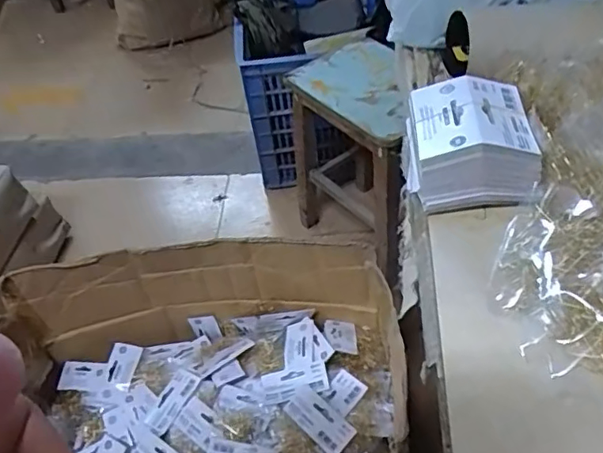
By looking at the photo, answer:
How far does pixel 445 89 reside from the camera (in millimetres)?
504

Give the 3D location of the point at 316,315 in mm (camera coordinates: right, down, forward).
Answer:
(25, 154, 956)

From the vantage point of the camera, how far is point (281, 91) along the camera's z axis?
1.39m

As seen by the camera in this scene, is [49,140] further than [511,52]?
Yes

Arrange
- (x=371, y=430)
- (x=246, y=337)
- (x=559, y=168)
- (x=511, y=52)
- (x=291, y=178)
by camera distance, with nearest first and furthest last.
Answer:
(x=559, y=168) < (x=511, y=52) < (x=371, y=430) < (x=246, y=337) < (x=291, y=178)

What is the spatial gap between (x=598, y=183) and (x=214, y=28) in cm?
232.4

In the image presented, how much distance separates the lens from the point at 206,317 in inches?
38.48

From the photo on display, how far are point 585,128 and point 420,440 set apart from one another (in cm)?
36.3

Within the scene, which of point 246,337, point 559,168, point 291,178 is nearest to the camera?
point 559,168

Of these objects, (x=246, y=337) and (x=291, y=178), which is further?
(x=291, y=178)

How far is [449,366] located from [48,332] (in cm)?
76.1

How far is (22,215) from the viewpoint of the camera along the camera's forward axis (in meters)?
1.35

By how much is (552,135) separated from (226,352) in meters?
0.65

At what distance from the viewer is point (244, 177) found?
5.543ft

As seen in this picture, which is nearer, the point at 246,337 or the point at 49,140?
the point at 246,337

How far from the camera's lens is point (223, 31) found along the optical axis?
253.1cm

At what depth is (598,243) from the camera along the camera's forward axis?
409mm

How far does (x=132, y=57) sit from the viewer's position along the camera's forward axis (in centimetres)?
236.1

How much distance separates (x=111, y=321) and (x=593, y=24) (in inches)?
32.68

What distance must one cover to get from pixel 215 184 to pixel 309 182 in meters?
0.41

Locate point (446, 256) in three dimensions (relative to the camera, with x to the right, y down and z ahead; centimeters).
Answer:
(11.8, 2.5, 45.0)

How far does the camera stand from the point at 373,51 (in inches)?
46.04

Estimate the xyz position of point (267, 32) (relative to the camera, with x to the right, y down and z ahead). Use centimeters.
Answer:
(-10.0, -56.2, 159.6)
